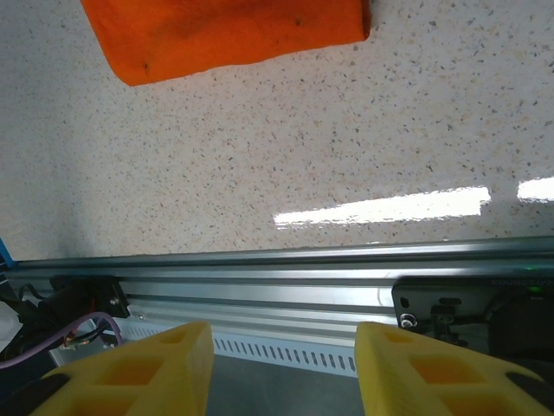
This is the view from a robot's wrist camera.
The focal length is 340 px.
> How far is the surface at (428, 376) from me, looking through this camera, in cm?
7.1 centimeters.
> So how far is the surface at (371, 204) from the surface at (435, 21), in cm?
13.3 centimeters.
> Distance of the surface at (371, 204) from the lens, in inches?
10.9 inches.
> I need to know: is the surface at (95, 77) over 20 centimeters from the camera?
Yes.
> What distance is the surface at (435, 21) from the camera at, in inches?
8.3 inches.
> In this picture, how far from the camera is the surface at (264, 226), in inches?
13.3 inches.
